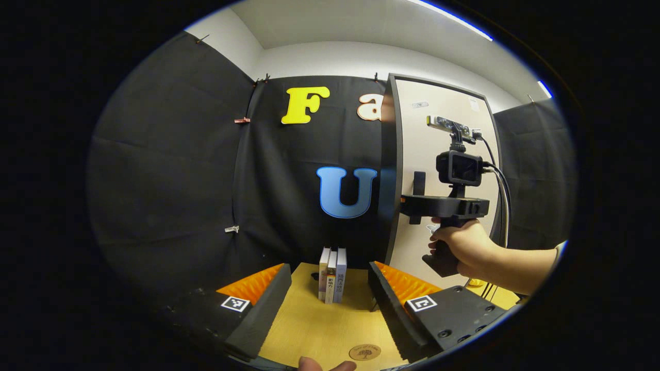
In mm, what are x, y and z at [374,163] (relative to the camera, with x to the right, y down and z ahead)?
(248, -147, 867)

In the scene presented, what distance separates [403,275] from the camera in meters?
0.109

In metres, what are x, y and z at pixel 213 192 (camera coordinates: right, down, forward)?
(-0.582, 0.032, 0.690)

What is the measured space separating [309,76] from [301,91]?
6.83 inches

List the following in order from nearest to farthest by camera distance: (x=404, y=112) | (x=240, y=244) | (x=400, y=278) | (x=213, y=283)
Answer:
(x=400, y=278)
(x=404, y=112)
(x=213, y=283)
(x=240, y=244)

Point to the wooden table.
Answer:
(319,319)

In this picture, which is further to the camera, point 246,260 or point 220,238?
point 246,260

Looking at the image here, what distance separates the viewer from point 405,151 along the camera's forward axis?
1.262ft

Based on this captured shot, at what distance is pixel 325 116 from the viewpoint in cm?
88.1

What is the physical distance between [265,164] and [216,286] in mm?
870

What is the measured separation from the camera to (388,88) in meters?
0.453

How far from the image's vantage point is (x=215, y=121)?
63.8 centimetres

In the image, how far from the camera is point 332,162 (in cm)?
88.5

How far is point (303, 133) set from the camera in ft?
2.911

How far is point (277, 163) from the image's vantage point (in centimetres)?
89.8

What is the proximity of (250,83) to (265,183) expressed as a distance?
80.4 cm

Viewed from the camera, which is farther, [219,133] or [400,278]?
[219,133]

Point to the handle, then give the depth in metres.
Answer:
[419,180], 0.357 metres

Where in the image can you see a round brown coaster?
(364, 352)

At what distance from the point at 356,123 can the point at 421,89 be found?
1.734ft
